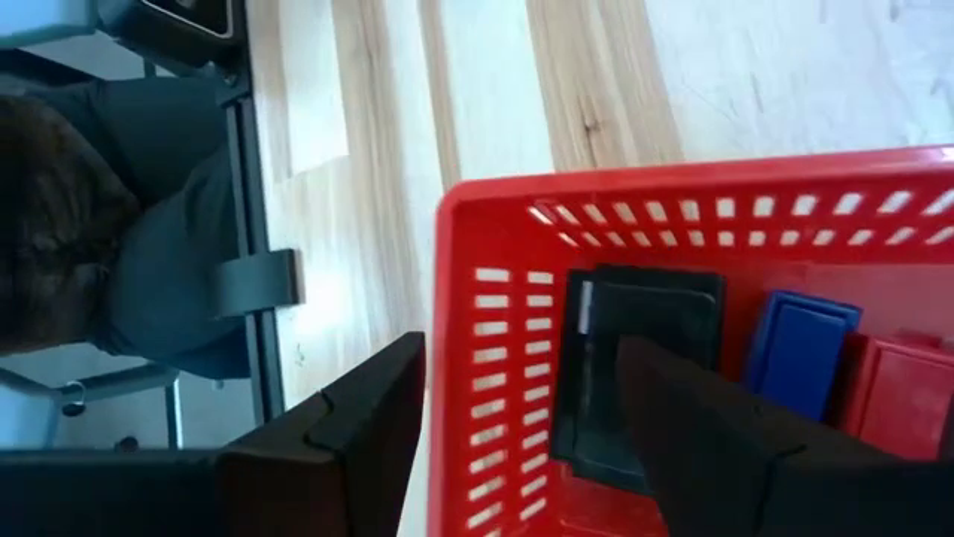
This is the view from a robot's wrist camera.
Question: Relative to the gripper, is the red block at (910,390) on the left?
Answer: No.

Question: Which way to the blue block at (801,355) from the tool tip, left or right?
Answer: right

